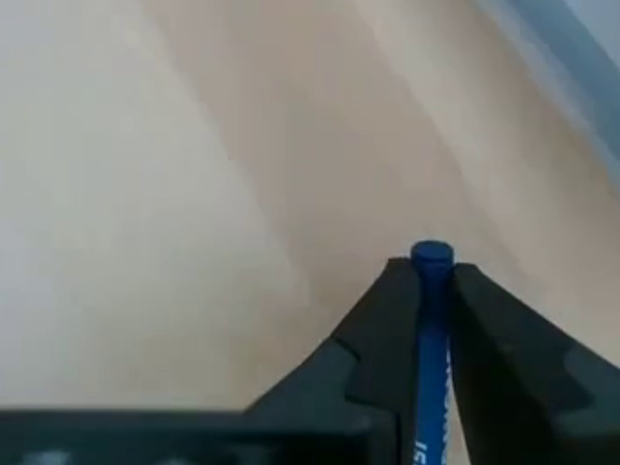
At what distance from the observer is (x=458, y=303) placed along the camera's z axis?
89 millimetres

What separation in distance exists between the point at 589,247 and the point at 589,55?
0.05 meters

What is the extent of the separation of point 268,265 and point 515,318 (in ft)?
0.25

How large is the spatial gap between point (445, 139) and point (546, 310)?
0.171 feet

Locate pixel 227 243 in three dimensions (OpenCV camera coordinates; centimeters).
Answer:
(-1.9, 0.2, 14.4)

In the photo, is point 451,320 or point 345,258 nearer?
point 451,320

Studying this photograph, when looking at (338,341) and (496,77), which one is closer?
(338,341)

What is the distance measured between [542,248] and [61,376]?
0.12 metres

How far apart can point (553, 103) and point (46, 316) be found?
0.14 m

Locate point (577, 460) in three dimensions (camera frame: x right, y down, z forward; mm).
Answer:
(23, 20, 50)

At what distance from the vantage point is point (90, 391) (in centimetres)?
13.7

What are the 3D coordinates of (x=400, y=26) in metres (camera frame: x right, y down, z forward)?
(0.025, -0.056, 0.156)

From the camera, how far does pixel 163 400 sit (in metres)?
0.14

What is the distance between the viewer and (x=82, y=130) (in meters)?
0.14

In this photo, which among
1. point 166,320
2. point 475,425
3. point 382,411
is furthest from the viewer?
point 166,320

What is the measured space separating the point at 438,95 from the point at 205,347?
8.7 cm

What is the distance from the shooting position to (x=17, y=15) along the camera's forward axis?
146 mm

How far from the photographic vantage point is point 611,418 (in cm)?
5.4

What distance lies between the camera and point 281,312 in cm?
14.3

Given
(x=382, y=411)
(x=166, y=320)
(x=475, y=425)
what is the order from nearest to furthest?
(x=382, y=411) → (x=475, y=425) → (x=166, y=320)

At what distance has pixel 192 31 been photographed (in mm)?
150

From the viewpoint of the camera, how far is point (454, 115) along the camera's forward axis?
0.505ft

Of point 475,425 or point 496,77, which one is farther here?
point 496,77
